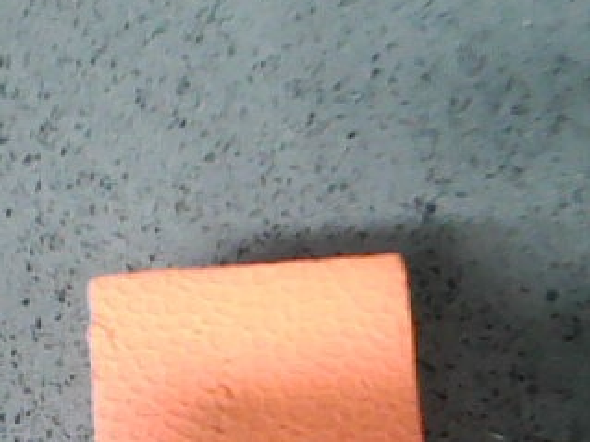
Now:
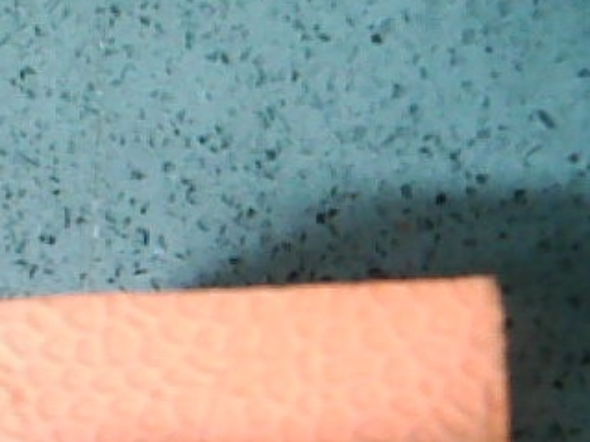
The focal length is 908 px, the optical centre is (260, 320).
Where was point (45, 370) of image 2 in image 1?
moved
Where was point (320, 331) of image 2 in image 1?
moved
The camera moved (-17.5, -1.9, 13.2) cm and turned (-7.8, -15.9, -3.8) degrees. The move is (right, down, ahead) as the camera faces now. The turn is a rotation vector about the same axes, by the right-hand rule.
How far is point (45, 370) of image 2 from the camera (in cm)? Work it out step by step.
In image 1: it moved, so can't triangulate
Depth ~ 10.0 cm
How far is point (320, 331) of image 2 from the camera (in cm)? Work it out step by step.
In image 1: it moved, so can't triangulate
Depth ~ 10.2 cm
